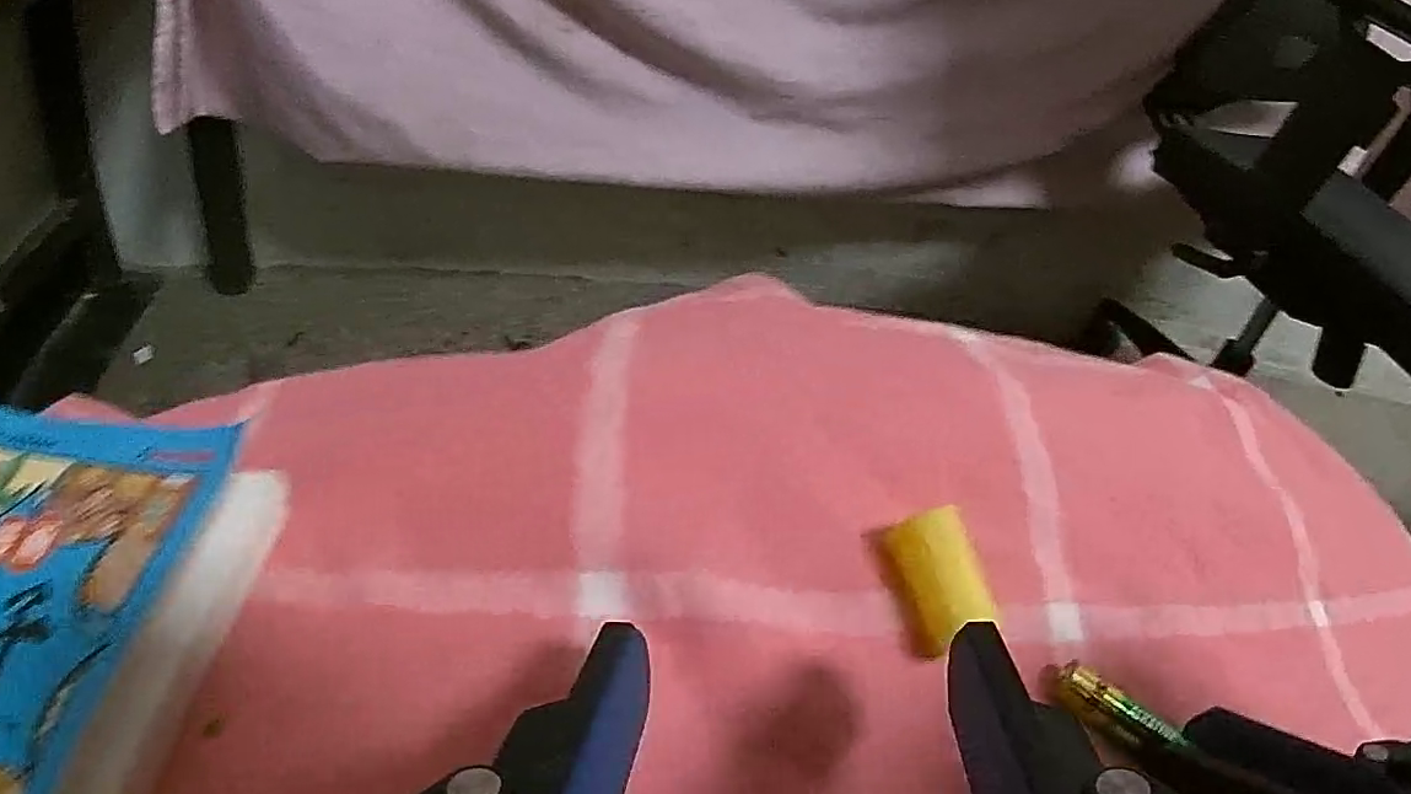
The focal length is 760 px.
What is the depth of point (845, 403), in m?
0.187
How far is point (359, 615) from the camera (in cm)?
12.9
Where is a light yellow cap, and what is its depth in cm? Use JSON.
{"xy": [935, 578], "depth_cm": 15.0}
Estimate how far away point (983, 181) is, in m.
0.915
